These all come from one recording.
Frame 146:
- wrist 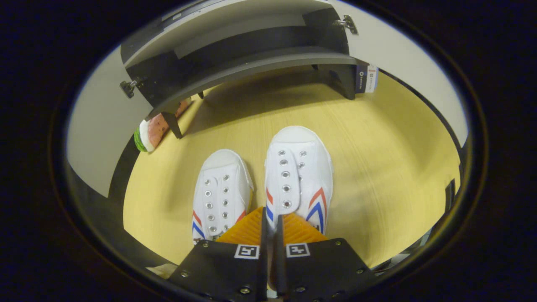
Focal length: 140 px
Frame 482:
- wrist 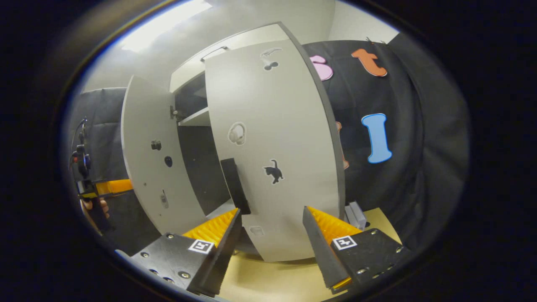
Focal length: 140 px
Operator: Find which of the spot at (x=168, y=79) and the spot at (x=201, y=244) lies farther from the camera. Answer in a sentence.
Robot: Of the spot at (x=168, y=79) and the spot at (x=201, y=244), the one sitting further away is the spot at (x=168, y=79).
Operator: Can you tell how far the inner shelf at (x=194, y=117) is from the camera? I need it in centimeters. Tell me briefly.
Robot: The inner shelf at (x=194, y=117) sits 43.9 centimeters from the camera.
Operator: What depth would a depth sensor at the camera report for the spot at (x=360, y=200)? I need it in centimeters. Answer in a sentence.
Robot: The z-distance from the camera to the spot at (x=360, y=200) is 63.6 centimeters.
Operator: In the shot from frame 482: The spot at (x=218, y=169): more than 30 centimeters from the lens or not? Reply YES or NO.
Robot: YES
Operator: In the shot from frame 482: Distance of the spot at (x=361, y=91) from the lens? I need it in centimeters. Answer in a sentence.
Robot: Seen from the camera, the spot at (x=361, y=91) lies at a depth of 55.5 centimeters.
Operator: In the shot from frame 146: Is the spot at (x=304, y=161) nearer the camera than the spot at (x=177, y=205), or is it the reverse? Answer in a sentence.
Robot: Comparing the spot at (x=304, y=161) with the spot at (x=177, y=205), the nearer to the camera is the spot at (x=304, y=161).
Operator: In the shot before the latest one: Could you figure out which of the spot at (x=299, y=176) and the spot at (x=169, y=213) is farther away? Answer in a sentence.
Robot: In terms of distance to the camera, between the spot at (x=299, y=176) and the spot at (x=169, y=213) the larger belongs to the spot at (x=169, y=213).
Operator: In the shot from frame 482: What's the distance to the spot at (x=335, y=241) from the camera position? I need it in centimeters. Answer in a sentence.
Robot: The spot at (x=335, y=241) appears at a camera distance of 6.6 centimeters.
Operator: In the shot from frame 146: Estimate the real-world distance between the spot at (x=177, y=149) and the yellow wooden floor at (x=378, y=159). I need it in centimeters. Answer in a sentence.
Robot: The distance of the spot at (x=177, y=149) from the yellow wooden floor at (x=378, y=159) is about 46.5 centimeters.
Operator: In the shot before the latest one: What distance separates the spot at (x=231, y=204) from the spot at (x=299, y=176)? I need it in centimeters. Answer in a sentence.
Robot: The real-world distance between the spot at (x=231, y=204) and the spot at (x=299, y=176) is approximately 9.0 centimeters.
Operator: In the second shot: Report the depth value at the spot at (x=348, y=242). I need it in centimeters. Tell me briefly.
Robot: The spot at (x=348, y=242) sits 6.0 centimeters from the camera.
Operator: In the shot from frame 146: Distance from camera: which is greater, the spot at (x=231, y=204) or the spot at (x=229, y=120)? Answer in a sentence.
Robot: Of the spot at (x=231, y=204) and the spot at (x=229, y=120), the one farther from the camera is the spot at (x=229, y=120).
